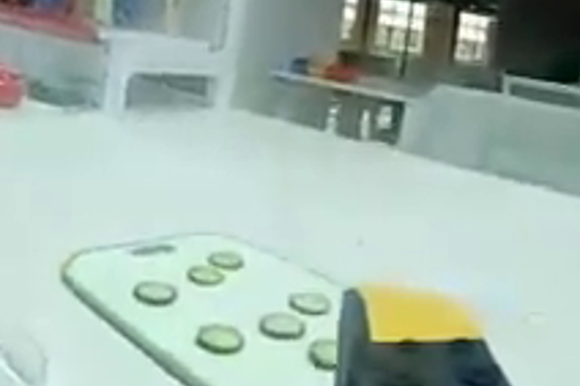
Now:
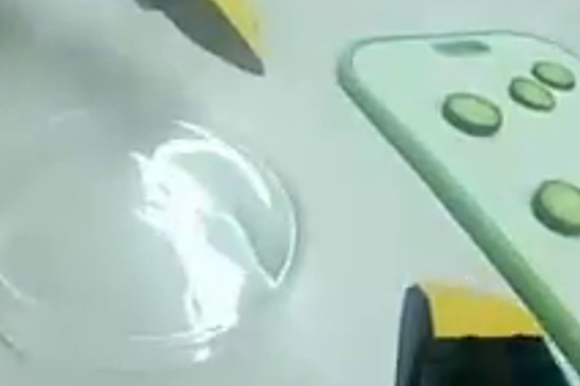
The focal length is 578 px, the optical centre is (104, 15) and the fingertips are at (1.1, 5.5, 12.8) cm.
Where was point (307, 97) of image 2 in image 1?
[36, 289]
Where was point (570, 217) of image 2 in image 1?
[223, 345]
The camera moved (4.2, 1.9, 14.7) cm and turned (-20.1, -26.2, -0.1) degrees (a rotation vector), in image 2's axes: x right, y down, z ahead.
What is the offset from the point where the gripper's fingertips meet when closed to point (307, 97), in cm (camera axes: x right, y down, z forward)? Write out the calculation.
Match in image 1: (36, 289)
Lens distortion: too large to triangulate
Depth ≈ 26.2 cm
Right of the camera ≈ 9.7 cm
Down from the camera ≈ 3.9 cm
Offset = (right, down, depth) − fingertips = (9.7, 3.9, 26.2) − (1.1, 5.5, 12.8) = (8.6, -1.6, 13.4) cm
If I closed now, would that point be between the fingertips? no
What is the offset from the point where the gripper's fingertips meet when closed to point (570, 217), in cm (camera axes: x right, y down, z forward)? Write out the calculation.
Match in image 1: (223, 345)
Lens distortion: too large to triangulate
Depth ≈ 15.8 cm
Right of the camera ≈ 18.0 cm
Down from the camera ≈ 7.8 cm
Offset = (right, down, depth) − fingertips = (18.0, 7.8, 15.8) − (1.1, 5.5, 12.8) = (16.9, 2.3, 3.0) cm
If I closed now, would that point be between the fingertips? no
